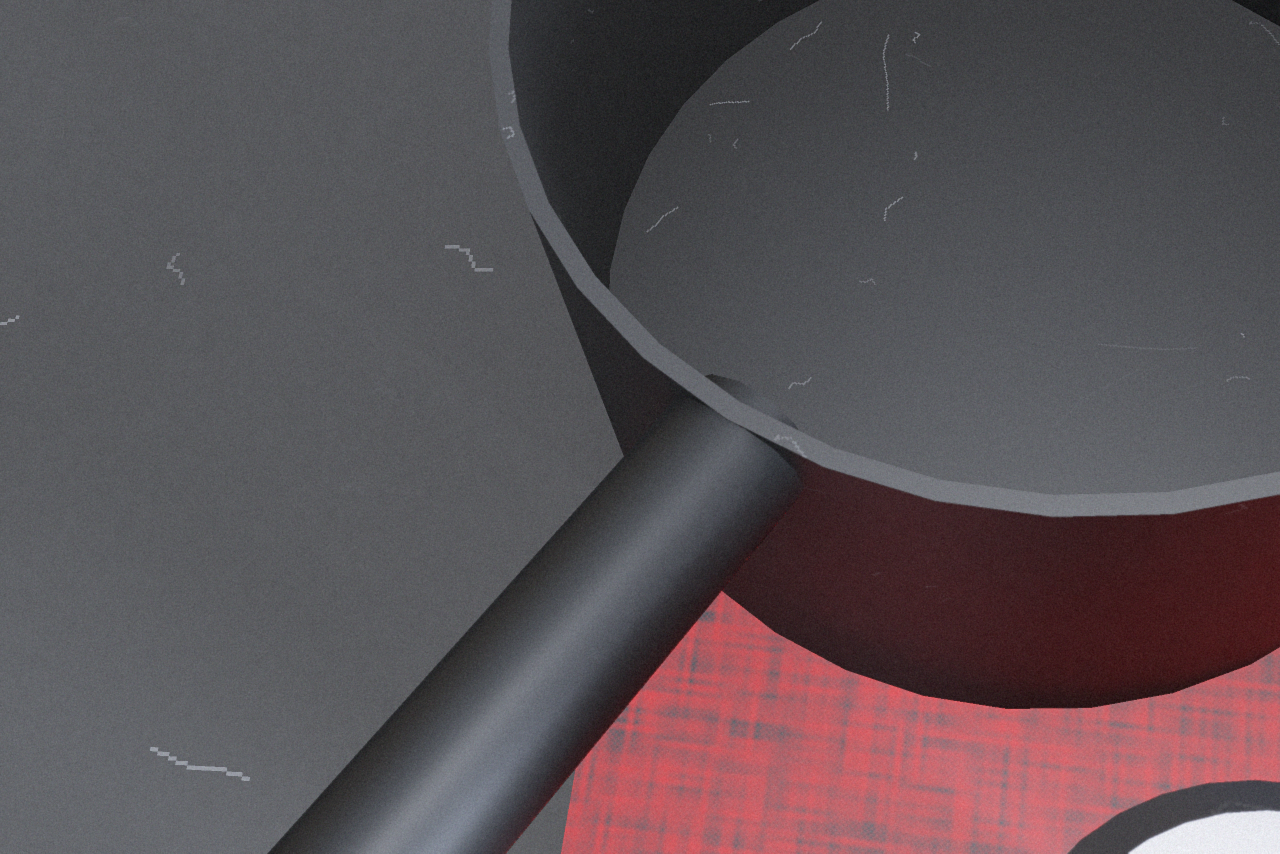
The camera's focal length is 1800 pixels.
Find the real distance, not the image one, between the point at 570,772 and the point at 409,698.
2.2 centimeters
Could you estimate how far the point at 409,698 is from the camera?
22.3 centimeters
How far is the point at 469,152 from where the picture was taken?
37.8 centimeters
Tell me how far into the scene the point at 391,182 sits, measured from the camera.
37.7 centimeters
